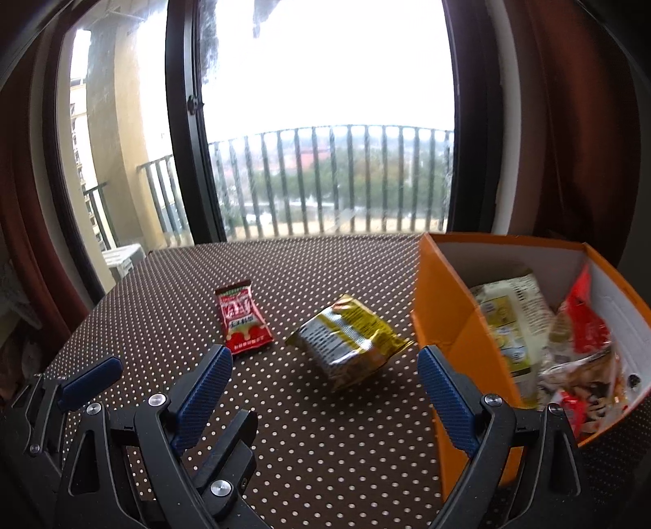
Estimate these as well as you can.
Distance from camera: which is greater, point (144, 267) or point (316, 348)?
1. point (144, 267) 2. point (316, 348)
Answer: 1. point (144, 267)
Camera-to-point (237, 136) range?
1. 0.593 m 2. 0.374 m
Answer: 1. 0.593 m
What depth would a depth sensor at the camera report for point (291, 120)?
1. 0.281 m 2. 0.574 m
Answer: 2. 0.574 m
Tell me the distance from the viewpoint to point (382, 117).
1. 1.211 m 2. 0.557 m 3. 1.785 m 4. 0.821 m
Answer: 2. 0.557 m
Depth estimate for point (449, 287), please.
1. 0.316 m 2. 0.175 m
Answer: 2. 0.175 m
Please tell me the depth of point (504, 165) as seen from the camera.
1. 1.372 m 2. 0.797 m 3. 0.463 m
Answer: 3. 0.463 m
